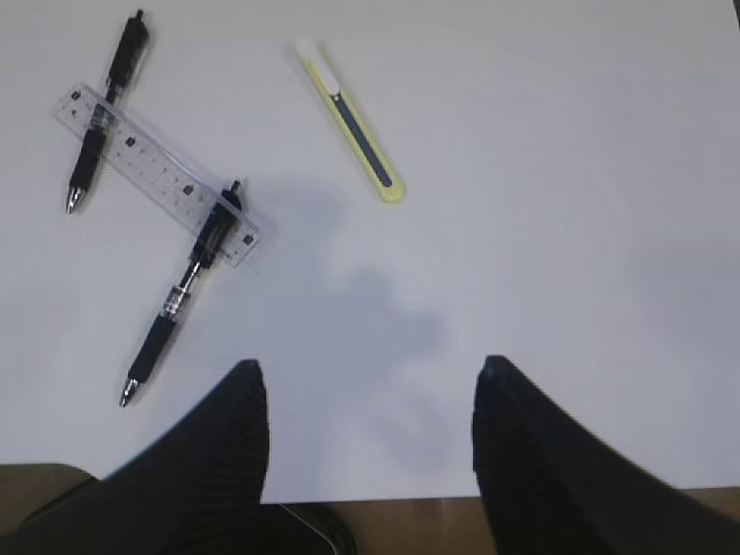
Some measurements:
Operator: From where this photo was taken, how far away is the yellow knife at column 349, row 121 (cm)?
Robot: 36.6 cm
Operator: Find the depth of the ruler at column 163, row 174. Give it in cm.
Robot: 35.2 cm
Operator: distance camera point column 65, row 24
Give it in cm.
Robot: 39.1 cm
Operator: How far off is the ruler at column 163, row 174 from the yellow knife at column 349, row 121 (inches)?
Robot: 4.8 in
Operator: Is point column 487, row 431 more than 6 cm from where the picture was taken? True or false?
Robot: true
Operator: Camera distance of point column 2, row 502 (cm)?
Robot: 32.5 cm
